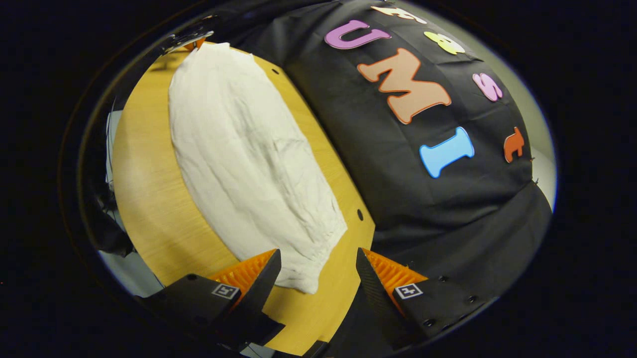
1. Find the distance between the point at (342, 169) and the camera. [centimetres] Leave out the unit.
65.3
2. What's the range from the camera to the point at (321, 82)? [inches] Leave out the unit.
21.3
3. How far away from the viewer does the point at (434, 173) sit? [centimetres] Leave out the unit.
53.7
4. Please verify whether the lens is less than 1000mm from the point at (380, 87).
Yes
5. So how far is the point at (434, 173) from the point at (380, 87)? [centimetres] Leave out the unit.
45.0
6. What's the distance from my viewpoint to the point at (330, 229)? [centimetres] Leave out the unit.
36.3
